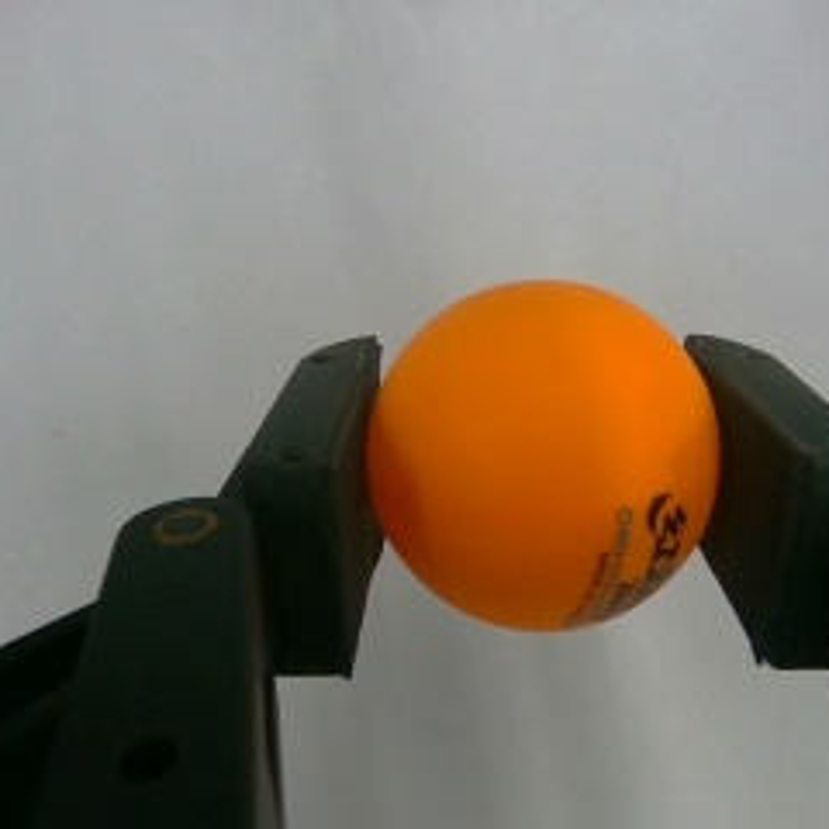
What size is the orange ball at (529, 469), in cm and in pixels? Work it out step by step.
Real span: about 4.2 cm
Endpoints: (420, 579), (667, 332)
Apparent span = sqrt((667 - 420)^2 + (579 - 332)^2) = 349 px
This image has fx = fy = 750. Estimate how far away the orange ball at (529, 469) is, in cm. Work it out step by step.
Depth = focal length * real span / apparent span = 750 * 4.2 / 349 = 9.0 cm
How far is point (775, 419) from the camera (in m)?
0.083
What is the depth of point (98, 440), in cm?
17.6
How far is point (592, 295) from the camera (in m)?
0.093
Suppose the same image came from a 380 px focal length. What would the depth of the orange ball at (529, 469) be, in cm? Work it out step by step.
Depth = focal length * real span / apparent span = 380 * 4.2 / 349 = 4.6 cm
